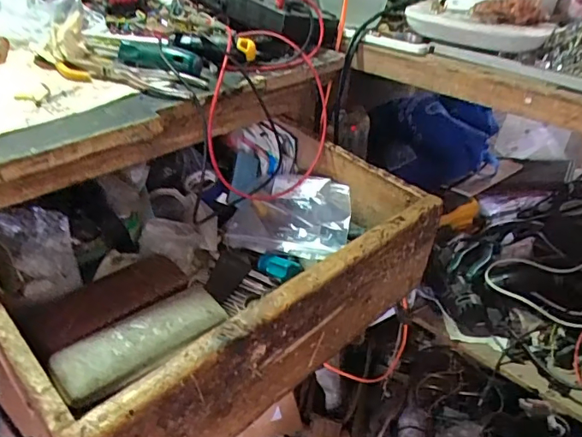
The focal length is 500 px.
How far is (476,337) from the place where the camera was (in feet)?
2.451

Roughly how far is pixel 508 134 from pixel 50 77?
32.91 inches

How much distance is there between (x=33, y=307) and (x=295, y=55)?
37.1 centimetres

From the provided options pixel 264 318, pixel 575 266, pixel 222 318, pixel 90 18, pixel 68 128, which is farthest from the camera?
pixel 575 266

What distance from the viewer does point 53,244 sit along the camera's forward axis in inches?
18.33

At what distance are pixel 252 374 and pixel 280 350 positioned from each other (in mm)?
31

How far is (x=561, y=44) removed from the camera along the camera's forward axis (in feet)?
1.832

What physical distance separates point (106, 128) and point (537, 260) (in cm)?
64.8

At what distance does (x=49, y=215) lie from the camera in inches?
18.79

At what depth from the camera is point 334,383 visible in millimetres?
879

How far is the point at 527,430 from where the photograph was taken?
0.850m

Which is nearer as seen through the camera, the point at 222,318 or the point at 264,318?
the point at 264,318

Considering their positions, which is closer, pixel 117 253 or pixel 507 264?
pixel 117 253

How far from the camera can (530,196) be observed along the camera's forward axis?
89.6 centimetres

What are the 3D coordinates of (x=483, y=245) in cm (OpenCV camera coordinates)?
(31.7, 4.5, 82.6)

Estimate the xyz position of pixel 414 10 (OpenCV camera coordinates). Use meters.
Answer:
(0.150, -0.251, 0.605)

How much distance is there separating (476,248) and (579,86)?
37.0cm

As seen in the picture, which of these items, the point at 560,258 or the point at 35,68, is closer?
the point at 35,68

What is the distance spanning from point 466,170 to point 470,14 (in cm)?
37.9

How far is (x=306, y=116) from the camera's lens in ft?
2.102

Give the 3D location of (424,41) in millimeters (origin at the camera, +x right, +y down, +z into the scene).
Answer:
(158, -210, 595)

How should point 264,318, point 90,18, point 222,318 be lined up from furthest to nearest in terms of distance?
point 90,18 > point 222,318 > point 264,318

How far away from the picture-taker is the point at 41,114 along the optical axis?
43.0cm
